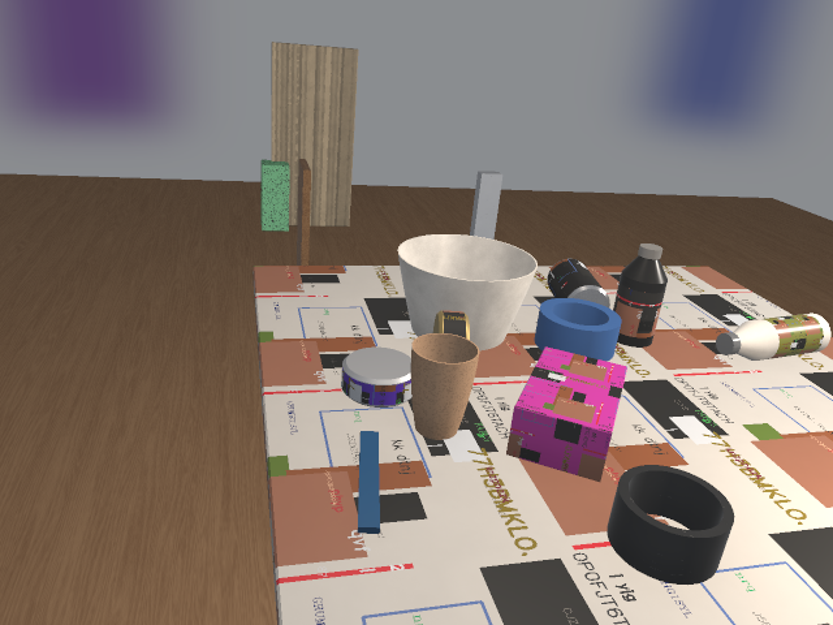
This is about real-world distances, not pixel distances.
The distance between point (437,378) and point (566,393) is 139 mm.
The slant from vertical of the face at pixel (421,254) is 13 degrees.
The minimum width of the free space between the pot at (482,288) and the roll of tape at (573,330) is 26 mm.
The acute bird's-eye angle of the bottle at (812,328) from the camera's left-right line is 23 degrees.
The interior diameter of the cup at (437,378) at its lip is 65 mm.
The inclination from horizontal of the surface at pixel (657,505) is 90 degrees.
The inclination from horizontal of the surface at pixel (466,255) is 77 degrees.
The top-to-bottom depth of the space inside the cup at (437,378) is 92 mm.
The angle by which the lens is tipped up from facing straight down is 66 degrees.
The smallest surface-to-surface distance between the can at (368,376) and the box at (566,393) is 122 mm.
